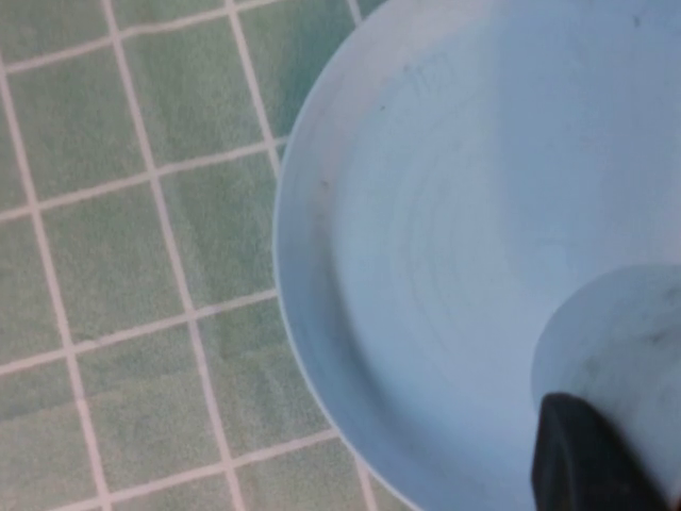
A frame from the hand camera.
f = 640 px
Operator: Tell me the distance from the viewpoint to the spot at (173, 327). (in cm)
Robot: Roughly 21.4 centimeters.
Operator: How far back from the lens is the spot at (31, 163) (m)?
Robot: Depth: 0.220 meters.
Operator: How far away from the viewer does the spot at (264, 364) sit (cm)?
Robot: Estimated at 21.2 centimeters.
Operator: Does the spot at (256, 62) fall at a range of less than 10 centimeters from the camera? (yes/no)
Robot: No.
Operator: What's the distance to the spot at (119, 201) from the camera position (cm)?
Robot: Somewhere near 21.9 centimeters.
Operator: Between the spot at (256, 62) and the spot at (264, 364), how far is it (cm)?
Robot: It comes to 10.4 centimeters.
